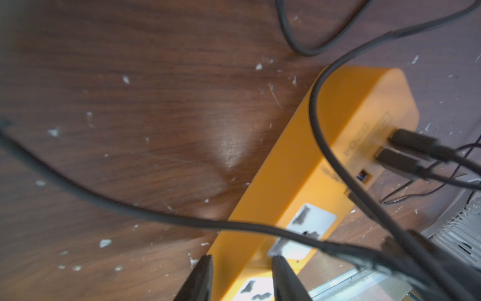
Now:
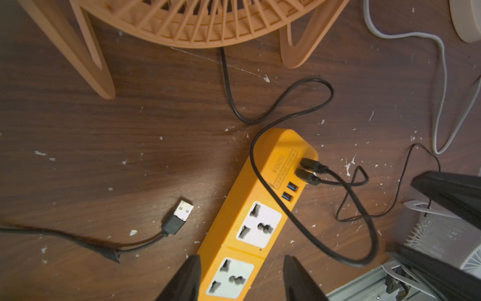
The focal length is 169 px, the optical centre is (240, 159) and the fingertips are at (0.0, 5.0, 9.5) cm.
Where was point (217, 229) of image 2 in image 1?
[236, 234]
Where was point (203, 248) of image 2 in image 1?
[214, 250]
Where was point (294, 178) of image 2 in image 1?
[372, 164]
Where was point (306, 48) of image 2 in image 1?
out of view
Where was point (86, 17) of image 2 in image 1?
out of view
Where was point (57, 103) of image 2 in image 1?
out of view
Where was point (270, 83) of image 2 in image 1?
out of view
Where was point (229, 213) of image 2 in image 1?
[257, 214]
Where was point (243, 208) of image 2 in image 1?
[285, 212]
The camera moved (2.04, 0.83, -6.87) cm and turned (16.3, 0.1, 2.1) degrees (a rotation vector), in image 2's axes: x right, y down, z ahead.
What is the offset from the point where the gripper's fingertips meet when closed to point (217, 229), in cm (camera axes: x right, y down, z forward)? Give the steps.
Match in image 1: (236, 234)
Lens distortion: small
Corrected for the turn = (236, 234) rotated by (-16.3, -0.1, -2.1) degrees = (239, 302)
Disparity in y = 302 - 229 = 73 px
Pixels from centre = 302 - 159 = 143 px
Depth = (focal length * move down - pixels from centre * move ahead) / disparity = (169 * 0.83 - 143 * (-6.87)) / 73 = (140.27 - (-982.41)) / 73 = 1122.68 / 73 = 15.4 cm
Right of the camera ~ -2.1 cm
Down from the camera ~ 5.9 cm
Offset = (right, down, depth) - fingertips = (-2.1, 5.9, 15.4) - (0.0, 5.0, 9.5) = (-2.1, 0.9, 5.9) cm
Between the fingers? no
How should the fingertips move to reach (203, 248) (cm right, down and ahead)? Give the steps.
Match in image 1: (214, 250)
Lens distortion: small
Corrected for the turn = (214, 250) rotated by (-16.3, -0.1, -2.1) degrees = (213, 327)
Disparity in y = 327 - 248 = 79 px
Pixels from centre = 327 - 159 = 168 px
Depth = (focal length * move down - pixels from centre * move ahead) / disparity = (169 * 0.83 - 168 * (-6.87)) / 79 = (140.27 - (-1154.16)) / 79 = 1294.43 / 79 = 16.4 cm
Right of the camera ~ -3.6 cm
Down from the camera ~ 8.0 cm
Offset = (right, down, depth) - fingertips = (-3.6, 8.0, 16.4) - (0.0, 5.0, 9.5) = (-3.6, 3.0, 6.9) cm
Between the fingers? no
